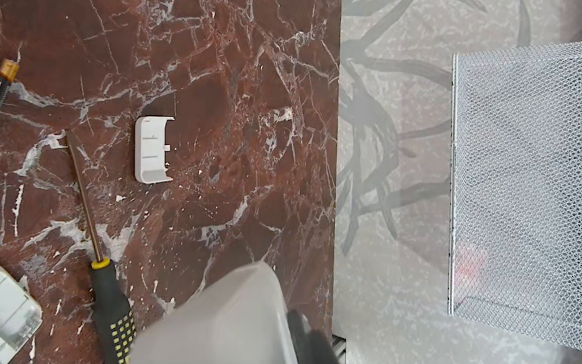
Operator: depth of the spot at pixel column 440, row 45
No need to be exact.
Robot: From the viewpoint of this photo, the spot at pixel column 440, row 45 is 67 cm away.
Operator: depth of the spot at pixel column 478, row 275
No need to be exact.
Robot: From the viewpoint of this photo, the spot at pixel column 478, row 275 is 61 cm away.
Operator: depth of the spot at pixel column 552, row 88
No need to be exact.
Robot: From the viewpoint of this photo, the spot at pixel column 552, row 88 is 52 cm away.
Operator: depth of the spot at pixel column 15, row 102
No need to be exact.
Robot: From the viewpoint of this photo, the spot at pixel column 15, row 102 is 25 cm away.
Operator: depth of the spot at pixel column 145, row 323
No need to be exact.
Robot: From the viewpoint of this photo, the spot at pixel column 145, row 323 is 37 cm away.
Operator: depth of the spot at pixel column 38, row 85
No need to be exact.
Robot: From the viewpoint of this photo, the spot at pixel column 38, row 85 is 26 cm away.
